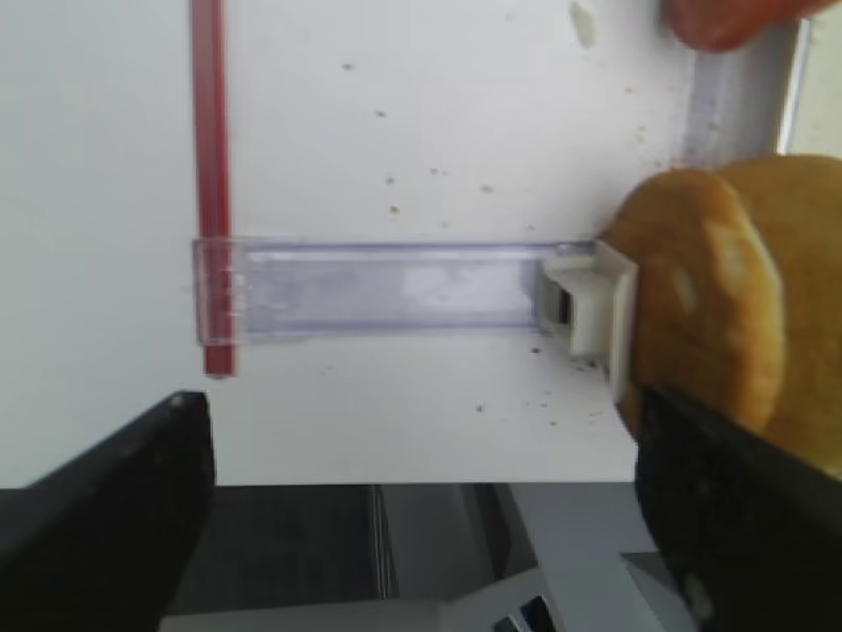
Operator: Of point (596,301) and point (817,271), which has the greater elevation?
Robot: point (817,271)
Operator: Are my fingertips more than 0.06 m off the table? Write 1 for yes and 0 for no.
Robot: 1
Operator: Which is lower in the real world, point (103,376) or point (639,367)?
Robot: point (103,376)
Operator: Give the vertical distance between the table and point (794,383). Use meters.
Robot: 0.085 m
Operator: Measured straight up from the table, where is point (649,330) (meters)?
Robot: 0.056 m
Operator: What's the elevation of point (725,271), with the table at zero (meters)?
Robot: 0.082 m
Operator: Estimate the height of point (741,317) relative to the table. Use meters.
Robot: 0.089 m
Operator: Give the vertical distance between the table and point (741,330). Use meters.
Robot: 0.090 m
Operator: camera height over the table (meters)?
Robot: 0.228 m
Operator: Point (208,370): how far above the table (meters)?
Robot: 0.000 m
